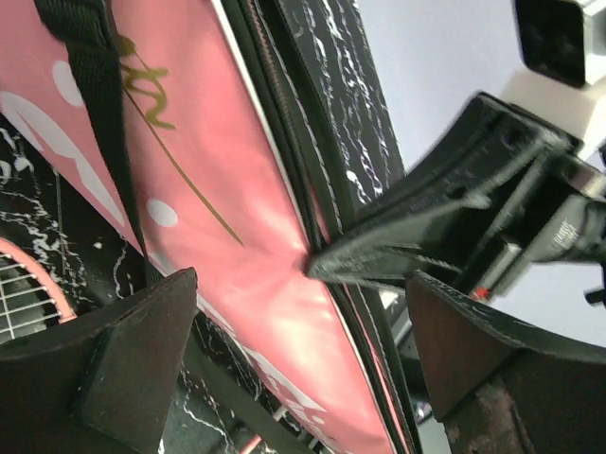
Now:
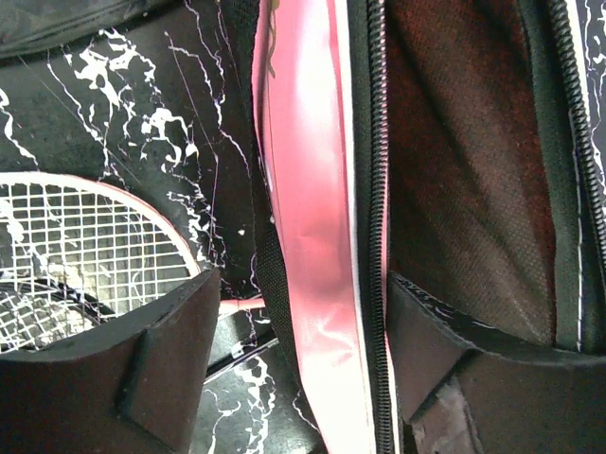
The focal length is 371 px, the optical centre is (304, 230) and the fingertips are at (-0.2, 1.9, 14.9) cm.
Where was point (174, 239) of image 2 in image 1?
[23, 261]
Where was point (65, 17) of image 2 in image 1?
out of view
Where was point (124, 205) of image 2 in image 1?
out of view
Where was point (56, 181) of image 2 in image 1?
out of view
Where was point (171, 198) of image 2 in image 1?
[6, 218]
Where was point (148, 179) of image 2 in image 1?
out of view
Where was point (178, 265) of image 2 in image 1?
[32, 289]
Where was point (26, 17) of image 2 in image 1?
out of view
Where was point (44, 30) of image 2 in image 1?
out of view
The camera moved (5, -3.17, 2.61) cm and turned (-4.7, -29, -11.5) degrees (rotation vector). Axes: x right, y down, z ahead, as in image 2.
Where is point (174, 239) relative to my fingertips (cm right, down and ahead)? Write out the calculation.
Same point in image 1: (23, 261)
Lens distortion: small
Without the rotation = (23, 261) rotated by (4.7, 29, 11.5) degrees = (252, 198)
Parallax in x = 252 − 174 = 78 px
Pixels from centre = 252 − 304 = -52 px
Depth = (focal length × move right − pixels from centre × move ahead) ÷ parallax = (371 × 5 − (-52) × 2.61) ÷ 78 = (1855 − (-135.72)) ÷ 78 = 1990.72 ÷ 78 = 25.5 cm
Right of the camera = (x − centre x) × depth ÷ focal length = (174 − 304) × 25.5 ÷ 371 = -8.9 cm
Down from the camera = (y − centre y) × depth ÷ focal length = (239 − 230) × 25.5 ÷ 371 = 0.6 cm
Offset = (right, down, depth) − fingertips = (-8.9, 0.6, 25.5) − (-0.2, 1.9, 14.9) = (-8.7, -1.3, 10.6) cm
Would the fingertips close on that exact spot? no
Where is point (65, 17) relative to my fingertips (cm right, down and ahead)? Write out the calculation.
Same point in image 1: out of view, so can't triangulate
Depth ≈ 23.5 cm
Right of the camera ≈ -15.4 cm
Down from the camera ≈ -13.7 cm
Offset = (right, down, depth) − fingertips = (-15.4, -13.7, 23.5) − (-0.2, 1.9, 14.9) = (-15.2, -15.6, 8.6) cm
Would the fingertips close on that exact spot? no
